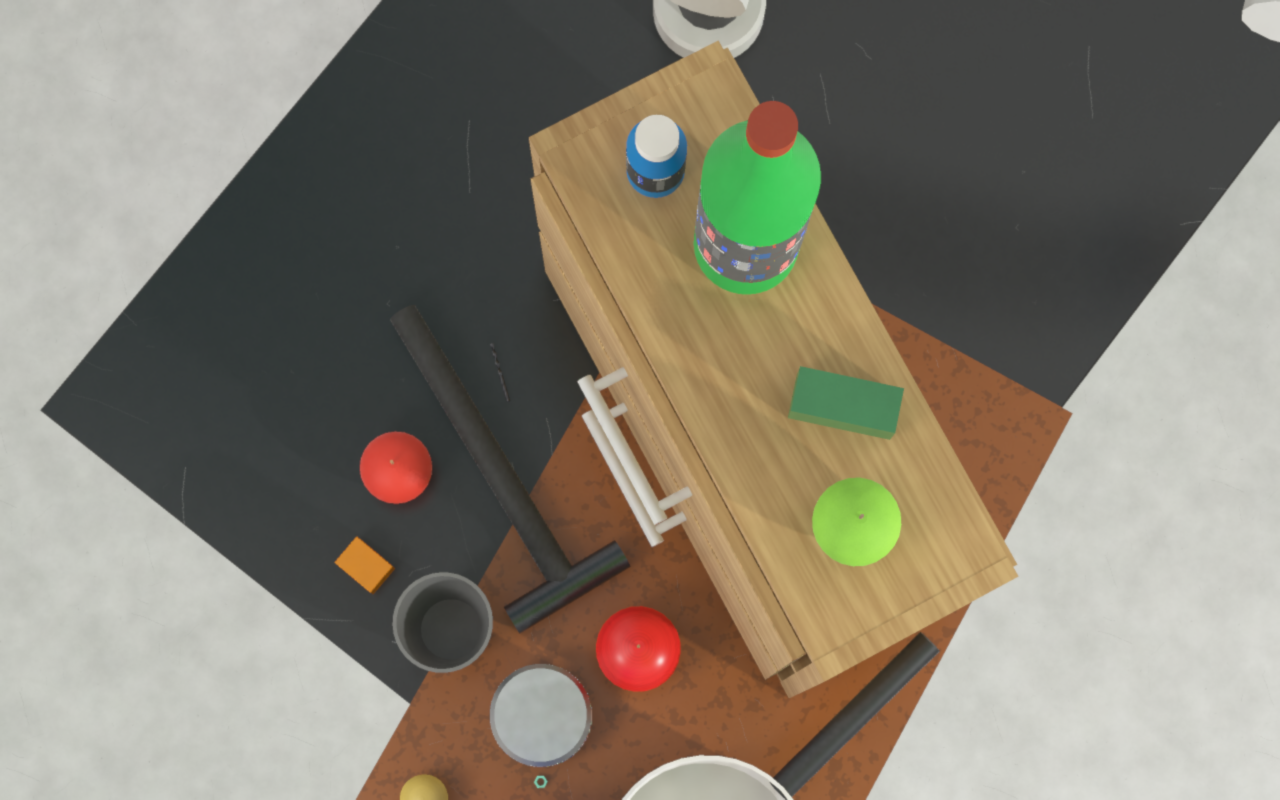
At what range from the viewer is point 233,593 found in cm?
286.3

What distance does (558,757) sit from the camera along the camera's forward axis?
1.891m

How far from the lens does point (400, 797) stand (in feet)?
6.214

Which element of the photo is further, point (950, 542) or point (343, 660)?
point (343, 660)

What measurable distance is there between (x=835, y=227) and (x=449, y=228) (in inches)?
13.34

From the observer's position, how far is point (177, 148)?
295.6 centimetres

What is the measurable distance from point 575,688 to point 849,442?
40.5cm

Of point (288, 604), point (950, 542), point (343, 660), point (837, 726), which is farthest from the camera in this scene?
point (343, 660)

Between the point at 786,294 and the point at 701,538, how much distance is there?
0.877 feet

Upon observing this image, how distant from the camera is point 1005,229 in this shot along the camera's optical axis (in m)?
2.004

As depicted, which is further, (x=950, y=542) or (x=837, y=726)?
(x=837, y=726)

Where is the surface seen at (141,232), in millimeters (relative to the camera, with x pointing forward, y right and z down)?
(2938, -642, -216)

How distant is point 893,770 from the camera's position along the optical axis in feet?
9.292

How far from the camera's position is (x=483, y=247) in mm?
1998

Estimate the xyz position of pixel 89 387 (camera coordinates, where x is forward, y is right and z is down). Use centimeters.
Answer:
(197.6, -47.7, -1.1)

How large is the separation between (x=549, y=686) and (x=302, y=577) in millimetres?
236

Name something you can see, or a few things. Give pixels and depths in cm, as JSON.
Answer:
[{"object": "hammer", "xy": [507, 487], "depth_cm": 193.7}, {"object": "bottle", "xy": [656, 156], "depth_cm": 156.2}]

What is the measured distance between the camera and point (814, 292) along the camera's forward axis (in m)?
1.637
